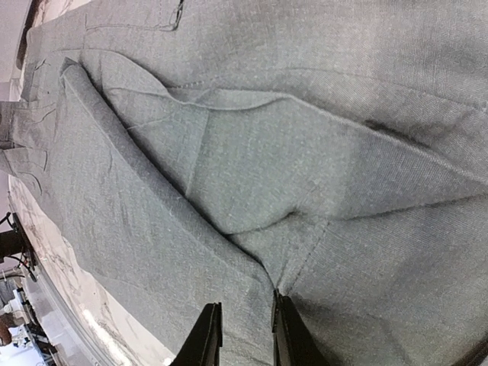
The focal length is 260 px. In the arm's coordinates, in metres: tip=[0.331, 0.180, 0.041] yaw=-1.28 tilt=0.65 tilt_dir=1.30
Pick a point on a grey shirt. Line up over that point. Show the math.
Grey shirt: pixel (266, 152)
Spot straight below the gripper: (262, 293)
Gap right in the picture ≈ 0.002 m
Gap up in the picture ≈ 0.061 m
Picture right, in the arm's axes = (cos(yaw), sin(yaw)) = (cos(-1.28), sin(-1.28)) = (0.287, -0.958)
Picture up, in the arm's axes = (-sin(yaw), cos(yaw)) = (0.958, 0.287)
Move = gap right × picture right + gap up × picture up = 0.002 × (0.287, -0.958) + 0.061 × (0.958, 0.287) = (0.059, 0.016) m
Goal = tip + move = (0.331, 0.180) + (0.059, 0.016) = (0.390, 0.196) m
Length of the move = √(0.059² + 0.016²) = 0.061 m
Lined up before the move (within 0.02 m)? 0.061 ≥ 0.02, so no
